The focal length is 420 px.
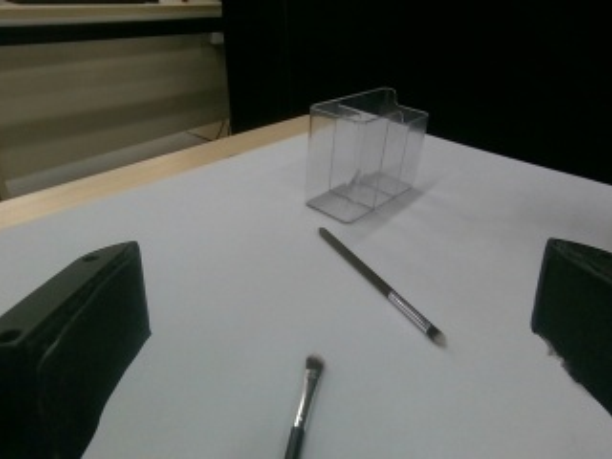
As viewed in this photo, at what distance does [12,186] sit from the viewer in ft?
4.37

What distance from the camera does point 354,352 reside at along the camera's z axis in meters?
0.26

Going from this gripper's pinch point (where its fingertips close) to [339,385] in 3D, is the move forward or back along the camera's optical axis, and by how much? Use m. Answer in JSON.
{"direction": "forward", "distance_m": 0.129}

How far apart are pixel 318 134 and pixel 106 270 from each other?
317 millimetres

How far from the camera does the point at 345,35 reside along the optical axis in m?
1.22

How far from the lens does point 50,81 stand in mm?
1287

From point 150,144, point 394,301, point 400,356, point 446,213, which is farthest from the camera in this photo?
point 150,144

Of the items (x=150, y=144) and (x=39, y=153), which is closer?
(x=39, y=153)

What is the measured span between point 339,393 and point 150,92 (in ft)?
5.13

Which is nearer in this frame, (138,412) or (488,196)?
(138,412)

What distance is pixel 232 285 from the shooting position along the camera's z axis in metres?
0.31

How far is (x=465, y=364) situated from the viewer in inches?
10.31

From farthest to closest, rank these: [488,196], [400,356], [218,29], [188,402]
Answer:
[218,29] > [488,196] > [400,356] > [188,402]

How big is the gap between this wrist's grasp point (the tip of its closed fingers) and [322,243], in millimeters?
252

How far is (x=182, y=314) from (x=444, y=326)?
18.1 cm

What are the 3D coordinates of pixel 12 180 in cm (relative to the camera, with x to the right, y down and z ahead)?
(-95.4, -15.9, 132.3)

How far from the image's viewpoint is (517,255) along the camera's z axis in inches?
14.56

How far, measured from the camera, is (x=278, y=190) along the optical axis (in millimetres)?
447

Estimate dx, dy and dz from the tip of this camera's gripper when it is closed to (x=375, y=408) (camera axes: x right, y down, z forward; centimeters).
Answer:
(3.1, 9.2, 11.7)

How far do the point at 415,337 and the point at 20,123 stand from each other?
1443 millimetres

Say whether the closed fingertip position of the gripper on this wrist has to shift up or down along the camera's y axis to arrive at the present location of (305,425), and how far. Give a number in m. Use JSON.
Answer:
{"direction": "down", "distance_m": 0.096}

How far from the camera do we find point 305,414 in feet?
0.73

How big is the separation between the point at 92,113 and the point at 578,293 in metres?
1.61

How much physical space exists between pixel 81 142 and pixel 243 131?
1.861ft

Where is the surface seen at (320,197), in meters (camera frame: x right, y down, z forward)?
(0.014, -0.031, 0.405)

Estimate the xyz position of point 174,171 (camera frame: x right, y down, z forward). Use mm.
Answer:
(-165, -73, 520)

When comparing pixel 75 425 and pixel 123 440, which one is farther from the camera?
pixel 123 440
